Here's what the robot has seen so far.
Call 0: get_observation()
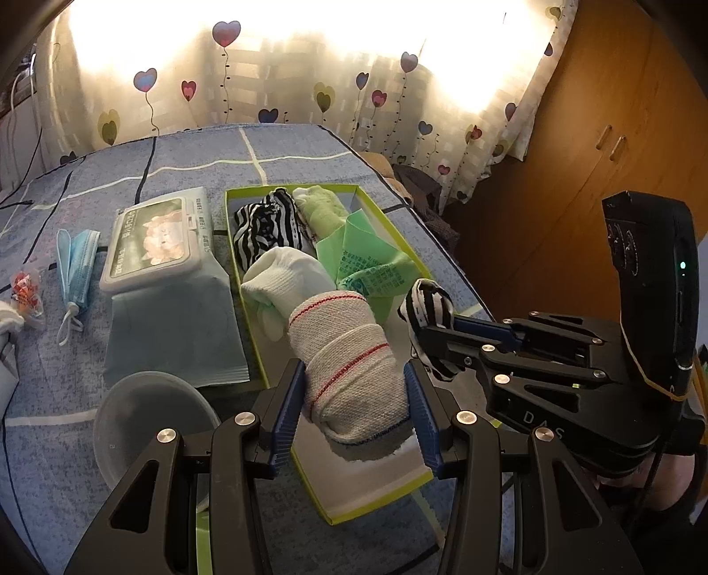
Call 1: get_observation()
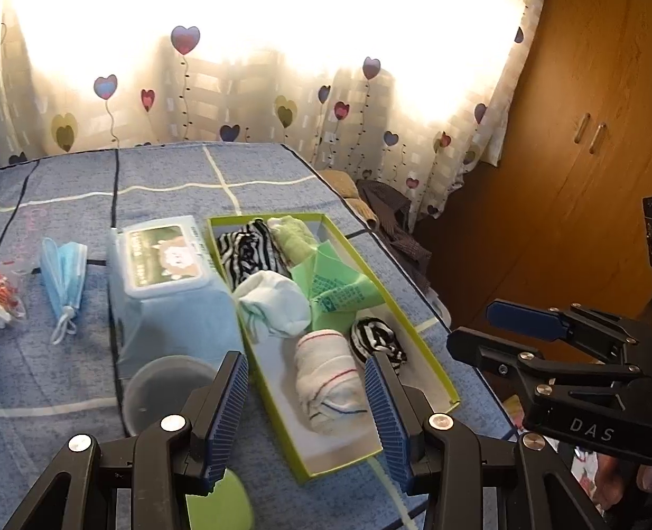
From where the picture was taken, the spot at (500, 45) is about 0.655 metres away.
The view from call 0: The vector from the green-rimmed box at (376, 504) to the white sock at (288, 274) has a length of 0.146 metres.
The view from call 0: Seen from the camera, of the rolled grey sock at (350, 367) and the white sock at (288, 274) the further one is the white sock.
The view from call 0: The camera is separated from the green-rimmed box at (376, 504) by 0.112 metres.
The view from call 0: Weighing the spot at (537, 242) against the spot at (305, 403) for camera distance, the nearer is the spot at (305, 403).
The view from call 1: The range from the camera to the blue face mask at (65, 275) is 0.224 metres.
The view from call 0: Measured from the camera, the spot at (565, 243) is 0.654 metres away.
